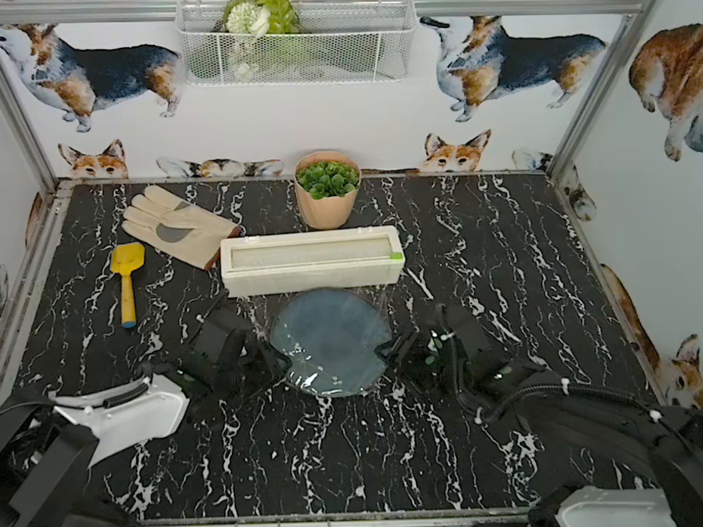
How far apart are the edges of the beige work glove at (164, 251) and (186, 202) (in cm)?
12.3
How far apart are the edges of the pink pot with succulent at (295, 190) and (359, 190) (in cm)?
12.4
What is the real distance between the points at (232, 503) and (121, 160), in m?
0.772
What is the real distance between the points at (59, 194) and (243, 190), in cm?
43.7
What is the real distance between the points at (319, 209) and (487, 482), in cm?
55.1
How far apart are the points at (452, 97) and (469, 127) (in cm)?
9.3
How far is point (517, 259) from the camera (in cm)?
109.7
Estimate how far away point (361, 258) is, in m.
1.009
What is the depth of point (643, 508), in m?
0.538
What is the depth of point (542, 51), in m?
1.048
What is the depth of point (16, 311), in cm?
106.7
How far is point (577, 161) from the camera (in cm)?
122.6
